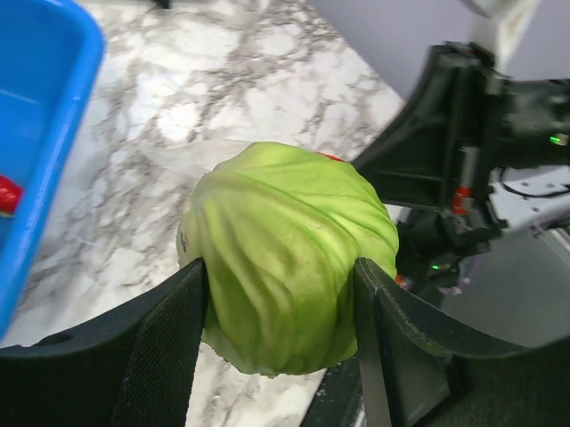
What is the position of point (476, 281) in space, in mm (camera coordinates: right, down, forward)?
(331, 118, 651)

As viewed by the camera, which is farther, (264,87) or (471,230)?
(264,87)

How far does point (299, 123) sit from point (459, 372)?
1.837 feet

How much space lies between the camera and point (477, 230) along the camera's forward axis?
0.486 metres

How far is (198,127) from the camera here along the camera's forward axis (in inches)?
19.66

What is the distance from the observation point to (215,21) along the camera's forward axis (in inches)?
22.79

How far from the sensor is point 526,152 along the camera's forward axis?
0.765 ft

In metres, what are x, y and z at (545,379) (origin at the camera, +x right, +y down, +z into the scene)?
(0.027, 0.017, 0.038)

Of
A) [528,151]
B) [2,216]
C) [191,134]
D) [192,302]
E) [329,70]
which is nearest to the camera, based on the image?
[192,302]

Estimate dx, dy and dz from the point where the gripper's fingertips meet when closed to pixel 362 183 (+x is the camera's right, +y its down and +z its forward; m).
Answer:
(0.033, -0.032, 0.007)

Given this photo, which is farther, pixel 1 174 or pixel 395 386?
pixel 1 174

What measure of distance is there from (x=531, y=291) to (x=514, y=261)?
65 millimetres

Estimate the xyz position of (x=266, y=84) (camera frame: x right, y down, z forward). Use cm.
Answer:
(-2.7, -19.3, 58.3)

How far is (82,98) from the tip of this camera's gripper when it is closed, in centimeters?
25.2

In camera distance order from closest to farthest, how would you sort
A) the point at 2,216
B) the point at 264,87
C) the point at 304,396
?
the point at 2,216
the point at 304,396
the point at 264,87

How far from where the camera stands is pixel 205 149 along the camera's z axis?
49.2 centimetres

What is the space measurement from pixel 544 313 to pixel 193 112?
731mm

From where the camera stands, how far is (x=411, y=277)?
1.899 feet

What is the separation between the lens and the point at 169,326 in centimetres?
9.8

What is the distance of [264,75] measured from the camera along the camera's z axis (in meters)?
0.587

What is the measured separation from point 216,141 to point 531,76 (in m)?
0.544

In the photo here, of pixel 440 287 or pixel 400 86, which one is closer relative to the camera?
pixel 440 287

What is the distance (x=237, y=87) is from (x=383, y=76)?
348mm

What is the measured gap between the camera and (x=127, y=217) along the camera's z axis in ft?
1.370

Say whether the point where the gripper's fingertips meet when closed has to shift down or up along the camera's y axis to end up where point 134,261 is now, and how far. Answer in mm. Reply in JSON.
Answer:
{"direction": "down", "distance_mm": 30}

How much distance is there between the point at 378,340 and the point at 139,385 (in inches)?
2.23

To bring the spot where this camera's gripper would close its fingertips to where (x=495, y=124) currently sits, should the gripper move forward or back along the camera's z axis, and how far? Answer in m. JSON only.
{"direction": "forward", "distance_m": 0.068}
